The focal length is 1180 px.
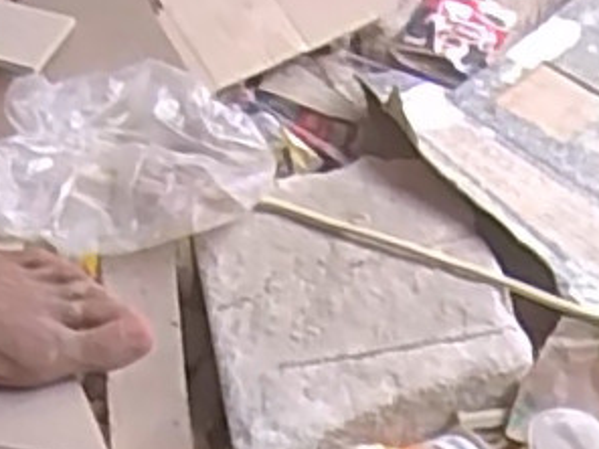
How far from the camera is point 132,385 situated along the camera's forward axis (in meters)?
0.783

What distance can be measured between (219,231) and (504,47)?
347mm

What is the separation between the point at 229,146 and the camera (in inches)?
36.01

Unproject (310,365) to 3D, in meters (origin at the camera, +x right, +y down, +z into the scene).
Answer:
(0.007, 0.089, 0.753)

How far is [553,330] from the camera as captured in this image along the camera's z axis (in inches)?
30.61

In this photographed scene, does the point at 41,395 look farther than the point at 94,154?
No

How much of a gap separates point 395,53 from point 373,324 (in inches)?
13.25

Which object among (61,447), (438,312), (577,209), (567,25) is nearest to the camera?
(61,447)

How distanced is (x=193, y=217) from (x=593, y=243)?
29.2 cm

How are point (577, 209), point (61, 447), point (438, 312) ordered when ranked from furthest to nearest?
1. point (577, 209)
2. point (438, 312)
3. point (61, 447)

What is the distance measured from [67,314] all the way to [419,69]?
40.9 centimetres

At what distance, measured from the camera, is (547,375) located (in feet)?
2.525

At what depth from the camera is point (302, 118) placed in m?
0.966

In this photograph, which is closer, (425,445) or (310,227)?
(425,445)

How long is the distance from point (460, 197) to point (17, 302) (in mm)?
321

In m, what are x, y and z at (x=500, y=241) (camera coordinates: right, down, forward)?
(0.140, 0.012, 0.819)

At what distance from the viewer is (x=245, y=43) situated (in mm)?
984

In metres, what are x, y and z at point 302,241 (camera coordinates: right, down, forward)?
(0.002, 0.012, 0.833)

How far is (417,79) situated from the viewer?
3.265 feet

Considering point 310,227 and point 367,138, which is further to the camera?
point 367,138

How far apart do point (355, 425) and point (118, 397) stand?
0.159m

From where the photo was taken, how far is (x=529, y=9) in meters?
1.091

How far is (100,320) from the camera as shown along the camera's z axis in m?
0.746
